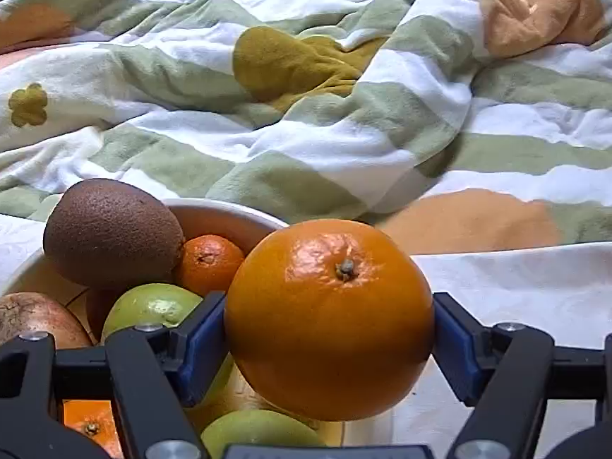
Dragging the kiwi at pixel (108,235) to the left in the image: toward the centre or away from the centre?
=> Away from the centre
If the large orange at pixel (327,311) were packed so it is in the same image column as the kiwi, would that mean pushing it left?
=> Yes
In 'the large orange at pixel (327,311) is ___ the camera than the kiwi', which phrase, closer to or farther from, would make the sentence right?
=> Closer to
